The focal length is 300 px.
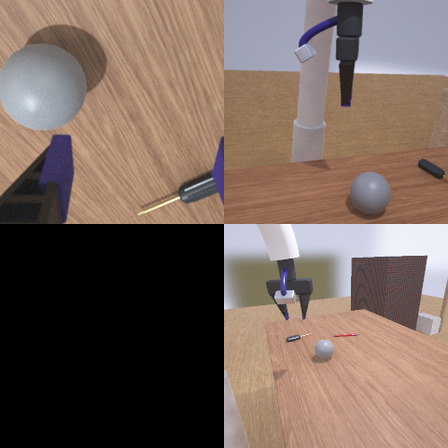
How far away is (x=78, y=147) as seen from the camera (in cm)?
32.5

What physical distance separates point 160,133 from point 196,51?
9.5cm

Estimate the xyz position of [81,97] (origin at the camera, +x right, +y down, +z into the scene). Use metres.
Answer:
(-0.023, -0.011, 0.227)

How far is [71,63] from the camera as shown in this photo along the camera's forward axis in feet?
0.727

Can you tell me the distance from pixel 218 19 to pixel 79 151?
0.629ft

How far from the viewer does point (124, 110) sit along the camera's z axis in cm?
29.3

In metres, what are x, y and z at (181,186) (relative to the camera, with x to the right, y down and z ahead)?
(0.081, 0.087, 0.350)

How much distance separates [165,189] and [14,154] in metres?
0.182

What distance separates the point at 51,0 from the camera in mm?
231

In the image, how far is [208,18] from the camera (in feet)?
0.768

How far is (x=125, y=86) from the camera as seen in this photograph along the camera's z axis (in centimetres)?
27.6

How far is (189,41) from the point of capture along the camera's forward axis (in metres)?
0.247

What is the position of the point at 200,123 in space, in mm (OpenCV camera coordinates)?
(88, 11, 298)

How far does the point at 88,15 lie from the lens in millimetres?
237

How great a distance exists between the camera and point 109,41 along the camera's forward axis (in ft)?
0.817
